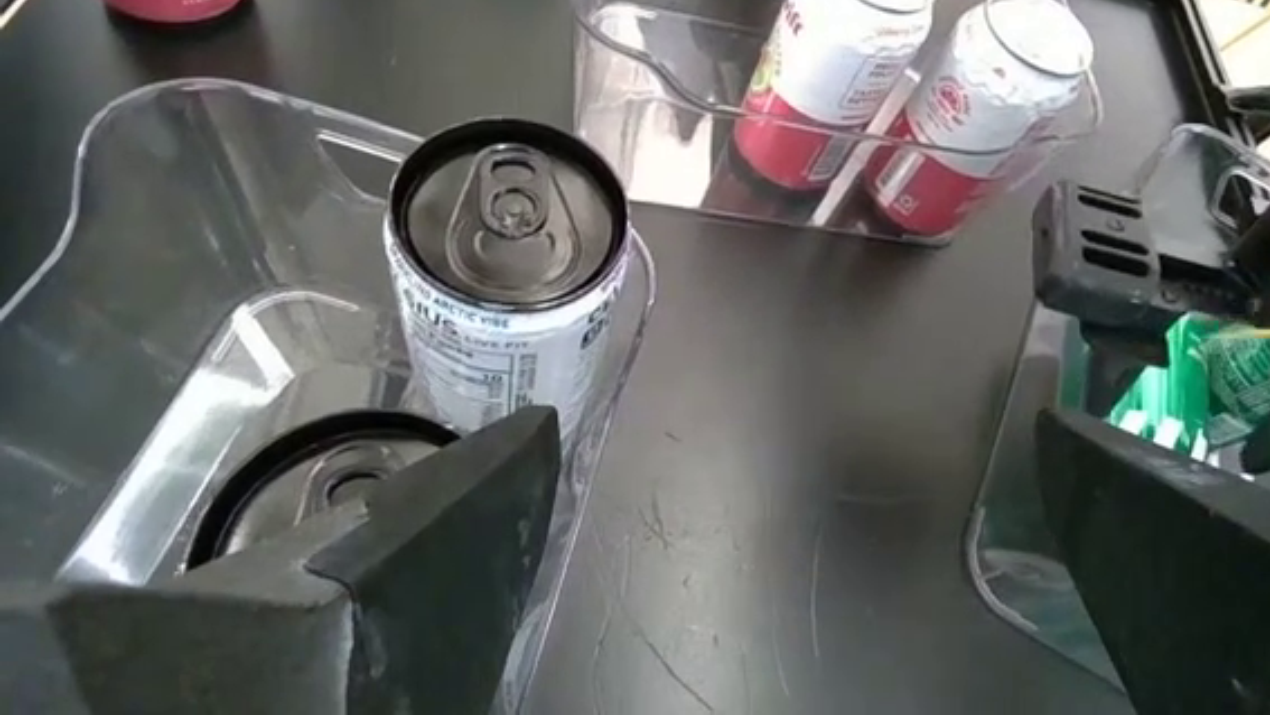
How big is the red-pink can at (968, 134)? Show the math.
Physical size ≈ 13.1 cm
Edge pixels: (906, 229), (1057, 0)
Size in the image = √((1057 − 906)² + (229 − 0)²) = 274 px
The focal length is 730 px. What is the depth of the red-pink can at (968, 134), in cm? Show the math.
Depth = focal length × physical size / size in the image = 730 × 13.1 / 274 = 34.9 cm
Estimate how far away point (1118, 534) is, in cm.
8.5
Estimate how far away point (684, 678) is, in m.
0.275
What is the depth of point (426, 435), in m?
0.140
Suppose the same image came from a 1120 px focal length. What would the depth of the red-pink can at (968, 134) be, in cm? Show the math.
Depth = focal length × physical size / size in the image = 1120 × 13.1 / 274 = 53.5 cm
